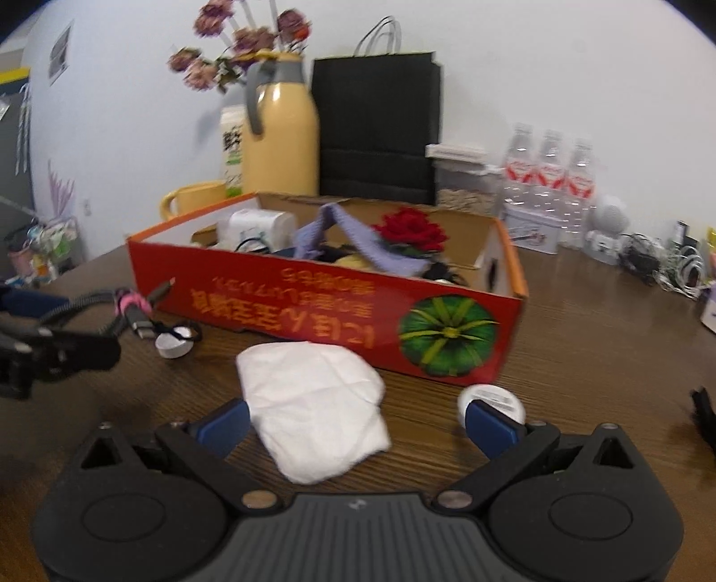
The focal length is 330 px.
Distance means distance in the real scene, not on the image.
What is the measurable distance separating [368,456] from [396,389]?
5.6cm

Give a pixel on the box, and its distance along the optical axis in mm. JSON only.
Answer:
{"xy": [313, 305], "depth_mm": 212}

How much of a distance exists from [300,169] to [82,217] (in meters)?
1.541

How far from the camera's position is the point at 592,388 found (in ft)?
0.686

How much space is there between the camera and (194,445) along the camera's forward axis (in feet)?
0.239

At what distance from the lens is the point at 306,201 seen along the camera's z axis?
415 millimetres

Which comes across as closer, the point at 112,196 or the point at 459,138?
the point at 459,138

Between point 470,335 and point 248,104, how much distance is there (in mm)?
467

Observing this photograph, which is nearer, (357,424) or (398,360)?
(357,424)

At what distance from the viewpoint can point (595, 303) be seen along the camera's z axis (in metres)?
0.341

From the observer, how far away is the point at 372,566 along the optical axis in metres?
0.040

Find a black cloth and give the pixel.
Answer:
(705, 417)

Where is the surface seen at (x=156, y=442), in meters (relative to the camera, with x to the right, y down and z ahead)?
(-0.057, 0.033, 0.076)

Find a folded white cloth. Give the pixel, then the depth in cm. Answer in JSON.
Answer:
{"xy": [313, 394], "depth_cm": 17.5}

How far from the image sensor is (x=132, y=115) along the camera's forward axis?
2.697ft

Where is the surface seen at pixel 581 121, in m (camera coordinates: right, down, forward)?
(0.440, -0.397, 0.456)

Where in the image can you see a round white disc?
[492,399]

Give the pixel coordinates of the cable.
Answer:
(130, 305)

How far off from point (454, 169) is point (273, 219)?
0.334 m

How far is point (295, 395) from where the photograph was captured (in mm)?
173

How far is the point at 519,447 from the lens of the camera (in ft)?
0.242

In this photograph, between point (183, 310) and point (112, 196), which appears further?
point (112, 196)
